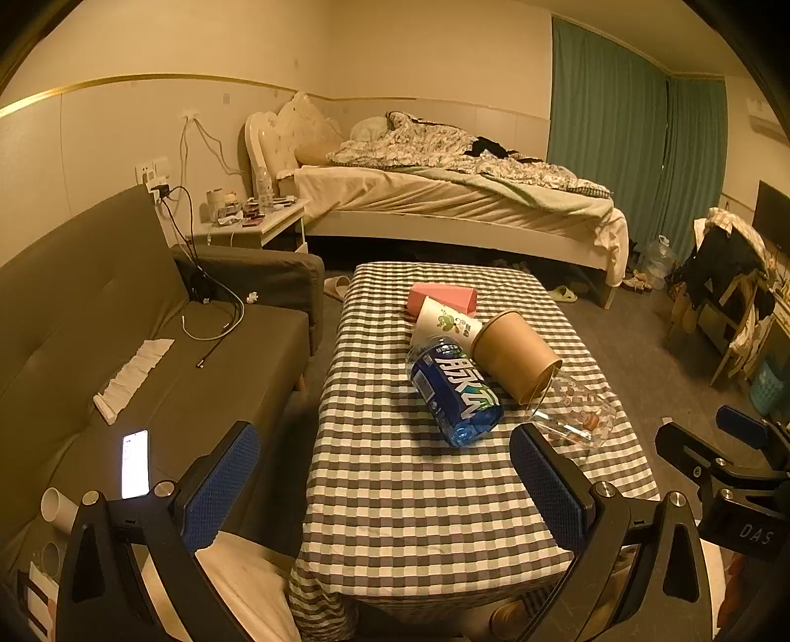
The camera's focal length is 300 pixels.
**the depth at the phone seen at (136, 444)?**
Depth: 17.4 inches.

**How long would the blue bottle seen at (464, 409) be if I held it up to a ruler?**
close to 4.4 inches

**How far is the white paper cup seen at (437, 319) from me, looking through this camera?**
14.4 inches from the camera.

